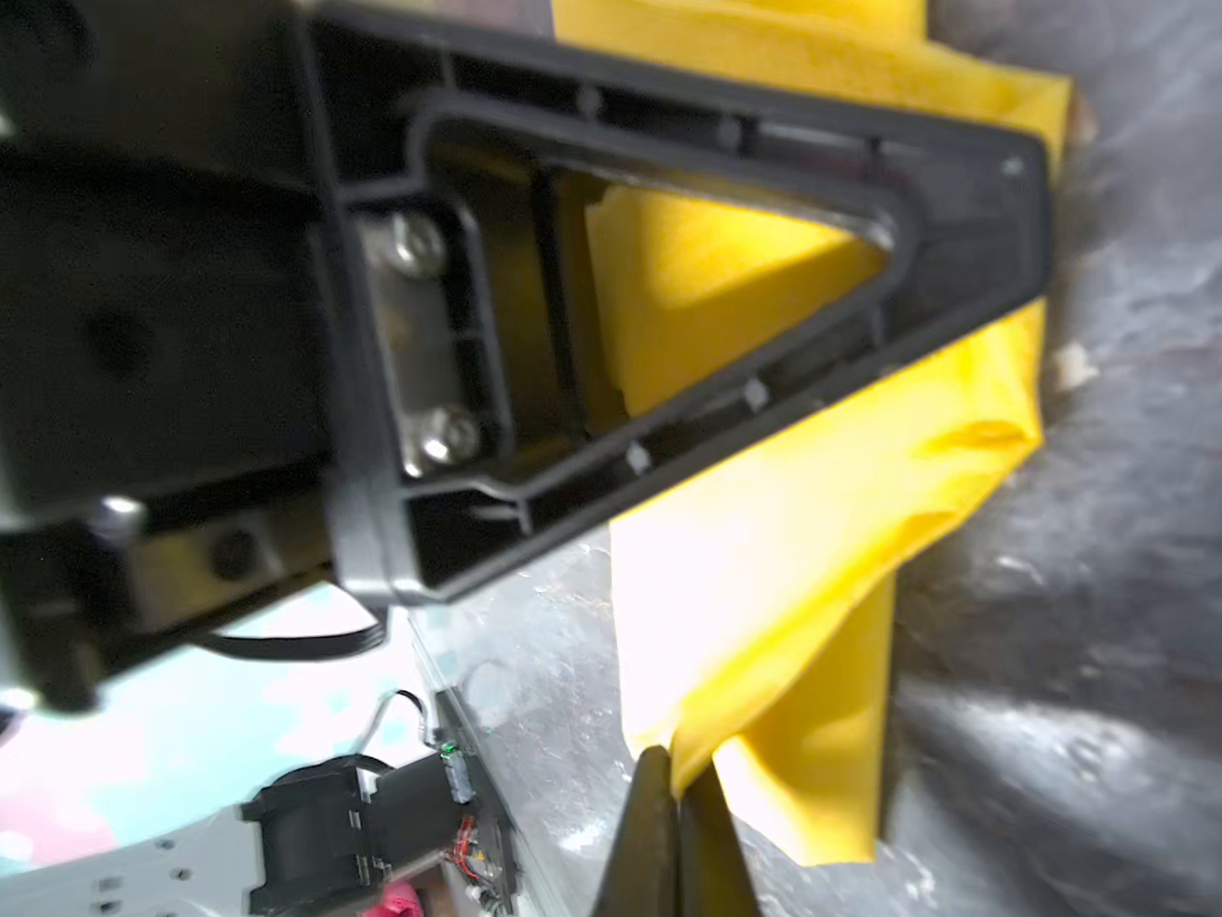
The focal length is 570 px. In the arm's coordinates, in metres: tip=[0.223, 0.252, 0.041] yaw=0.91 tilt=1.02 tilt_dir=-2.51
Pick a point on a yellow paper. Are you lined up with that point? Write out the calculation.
Yellow paper: at (757, 562)
Where the gripper would land if it went straight down: (728, 755)
Error right in the picture: about 0.000 m
Error up in the picture: about 0.033 m
Picture right, in the arm's axes = (cos(yaw), sin(yaw)) = (cos(0.91), sin(0.91)) = (0.614, 0.790)
Picture up, in the arm's axes = (-sin(yaw), cos(yaw)) = (-0.790, 0.614)
Move = error right * picture right + error up * picture up = 0.000 * (0.614, 0.790) + 0.033 * (-0.790, 0.614) = (-0.026, 0.020) m
Goal = tip + move = (0.223, 0.252) + (-0.026, 0.020) = (0.197, 0.272) m
Length of the move = sqrt((-0.026)^2 + 0.020^2) = 0.033 m
Lined up (within 0.02 m)? 0.033 >= 0.02, so no
